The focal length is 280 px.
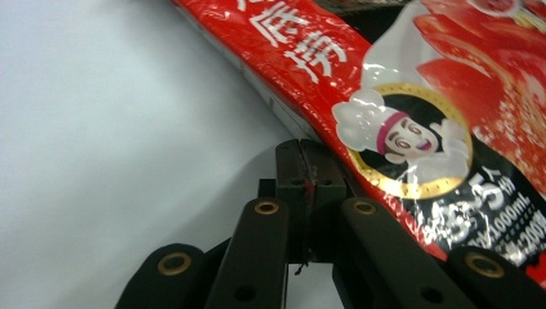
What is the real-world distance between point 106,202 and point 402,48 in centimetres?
11.7

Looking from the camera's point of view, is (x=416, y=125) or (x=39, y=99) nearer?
(x=416, y=125)

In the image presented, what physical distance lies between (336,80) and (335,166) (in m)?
0.027

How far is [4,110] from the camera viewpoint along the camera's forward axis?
0.109 metres

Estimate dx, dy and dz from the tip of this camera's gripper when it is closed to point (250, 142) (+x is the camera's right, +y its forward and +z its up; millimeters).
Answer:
(-19, 4, 13)

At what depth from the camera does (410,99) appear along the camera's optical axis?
0.277 ft

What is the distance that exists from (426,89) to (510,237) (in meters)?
0.048

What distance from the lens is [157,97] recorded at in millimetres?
119

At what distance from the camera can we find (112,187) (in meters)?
0.104

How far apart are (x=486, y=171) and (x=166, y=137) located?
0.363 feet

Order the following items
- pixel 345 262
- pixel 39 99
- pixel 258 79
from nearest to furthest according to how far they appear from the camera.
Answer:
pixel 345 262, pixel 258 79, pixel 39 99

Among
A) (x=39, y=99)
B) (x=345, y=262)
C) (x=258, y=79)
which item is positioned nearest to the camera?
(x=345, y=262)

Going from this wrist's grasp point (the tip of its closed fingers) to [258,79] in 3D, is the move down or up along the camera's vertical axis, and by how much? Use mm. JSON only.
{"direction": "up", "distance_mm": 32}

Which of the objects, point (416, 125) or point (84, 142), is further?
point (84, 142)

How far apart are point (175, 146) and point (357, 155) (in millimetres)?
71

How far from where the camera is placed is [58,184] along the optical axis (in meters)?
0.102

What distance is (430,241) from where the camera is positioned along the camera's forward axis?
74mm

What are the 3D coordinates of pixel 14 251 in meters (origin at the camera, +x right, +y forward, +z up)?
(-0.086, 0.093, -0.032)

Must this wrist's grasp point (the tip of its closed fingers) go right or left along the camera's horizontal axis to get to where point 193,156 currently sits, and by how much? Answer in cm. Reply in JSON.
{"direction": "left", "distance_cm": 4.1}

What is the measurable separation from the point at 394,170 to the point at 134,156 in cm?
9.4

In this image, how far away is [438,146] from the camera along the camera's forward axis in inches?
3.19

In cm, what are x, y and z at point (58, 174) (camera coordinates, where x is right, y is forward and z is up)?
(-8.0, 10.3, -0.7)

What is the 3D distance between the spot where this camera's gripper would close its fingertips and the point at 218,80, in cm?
5.5

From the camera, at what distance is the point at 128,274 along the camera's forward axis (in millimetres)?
95

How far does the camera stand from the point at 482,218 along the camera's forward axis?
77mm

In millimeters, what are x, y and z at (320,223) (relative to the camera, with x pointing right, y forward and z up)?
(13, 75, -18)

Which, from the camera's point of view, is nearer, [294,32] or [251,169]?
[294,32]
